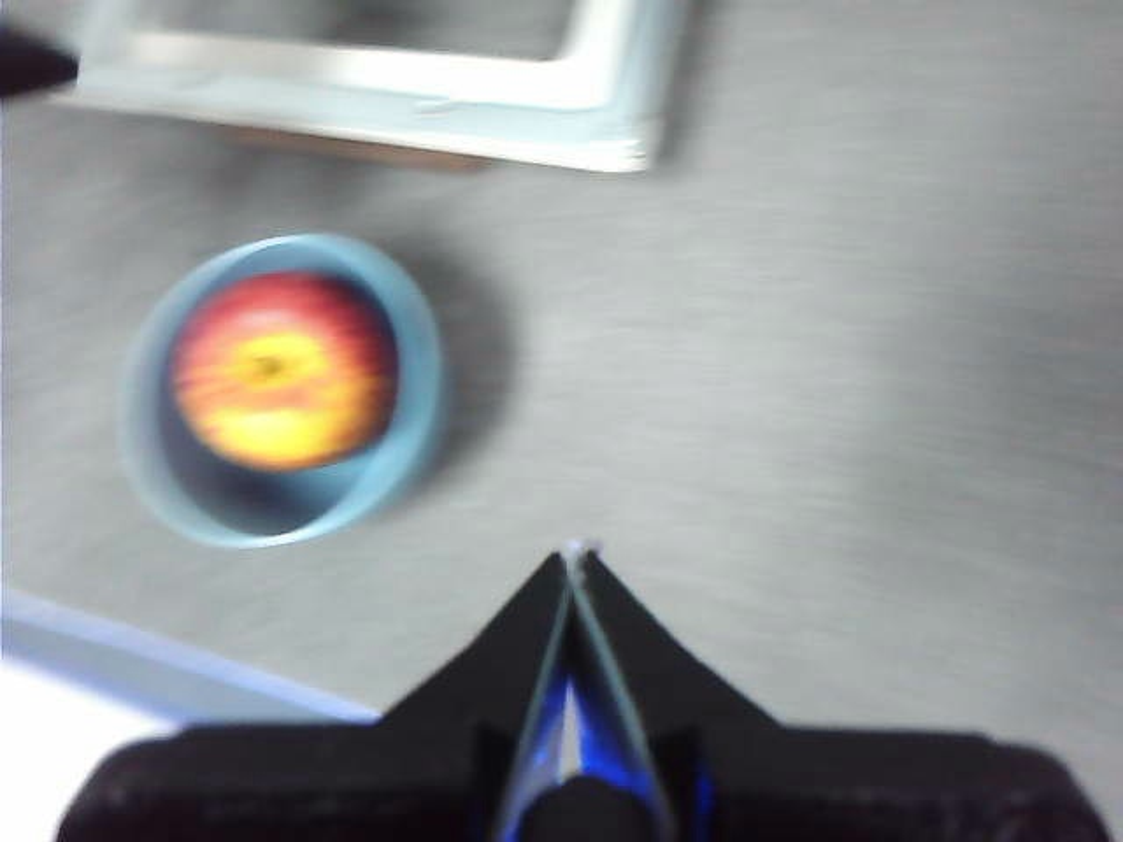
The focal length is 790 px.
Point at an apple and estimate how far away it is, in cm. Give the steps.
Position in the image: (286, 358)
Edges: (284, 272), (284, 469)
Size in the image = 469 - 272 = 197 px
Actual size ≈ 7.4 cm
Distance = focal length * actual size / size in the image = 790 * 7.4 / 197 = 29.7 cm
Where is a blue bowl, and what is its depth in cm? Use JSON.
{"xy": [223, 504], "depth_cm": 30.8}
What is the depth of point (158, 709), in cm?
34.1
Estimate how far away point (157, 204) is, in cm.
40.5
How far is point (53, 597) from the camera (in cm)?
36.6
